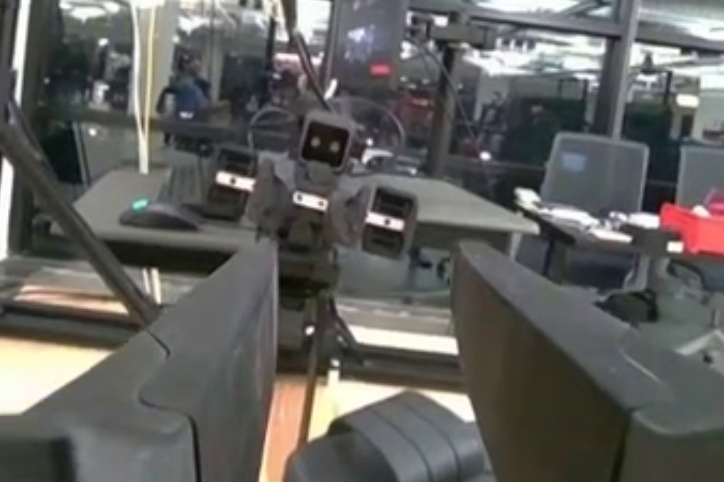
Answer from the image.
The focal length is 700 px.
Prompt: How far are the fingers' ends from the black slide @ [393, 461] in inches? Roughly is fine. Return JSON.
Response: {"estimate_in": 14}

